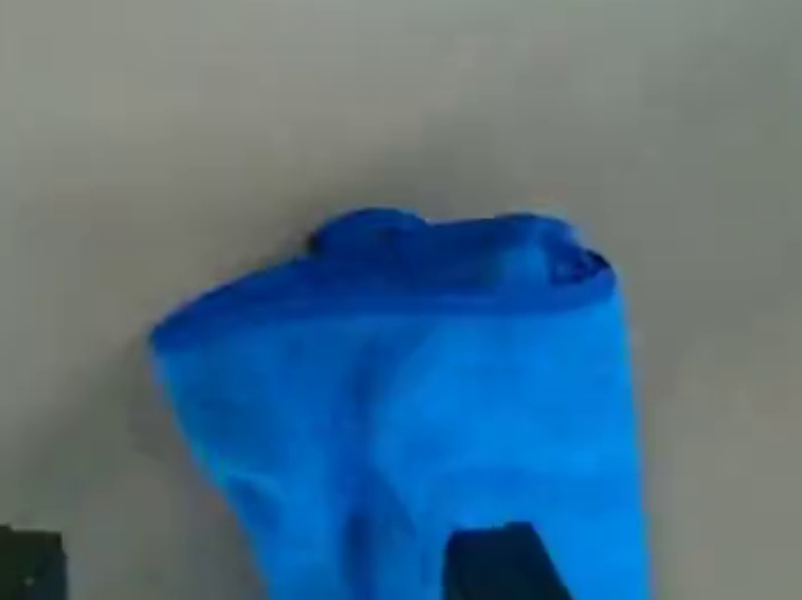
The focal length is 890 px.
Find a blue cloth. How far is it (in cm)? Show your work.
Pixel: (410, 382)
Endpoints: (251, 542), (638, 463)
Size in the image = √((638 - 251)² + (542 - 463)²) = 395 px
Physical size ≈ 8.6 cm
Distance = focal length × physical size / size in the image = 890 × 8.6 / 395 = 19.4 cm
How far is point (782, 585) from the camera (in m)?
0.241
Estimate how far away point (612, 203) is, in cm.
21.6
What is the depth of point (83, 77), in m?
0.205
